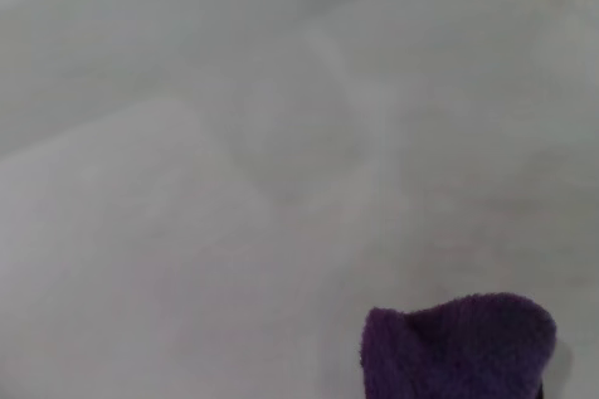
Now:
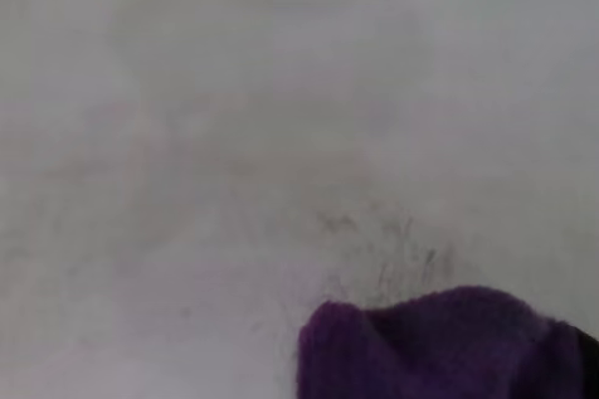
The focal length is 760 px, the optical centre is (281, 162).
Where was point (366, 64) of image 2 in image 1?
out of view
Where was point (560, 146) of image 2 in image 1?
out of view
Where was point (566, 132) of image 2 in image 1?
out of view
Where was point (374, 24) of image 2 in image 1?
out of view
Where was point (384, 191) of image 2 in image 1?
out of view
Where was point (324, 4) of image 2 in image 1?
out of view
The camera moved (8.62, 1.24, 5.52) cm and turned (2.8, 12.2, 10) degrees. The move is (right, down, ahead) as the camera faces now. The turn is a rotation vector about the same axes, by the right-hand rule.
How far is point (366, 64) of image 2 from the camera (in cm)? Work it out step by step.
Match in image 1: out of view, so can't triangulate
Depth ≈ 26.5 cm
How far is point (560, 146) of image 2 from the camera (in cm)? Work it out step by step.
Match in image 1: out of view, so can't triangulate
Depth ≈ 25.3 cm
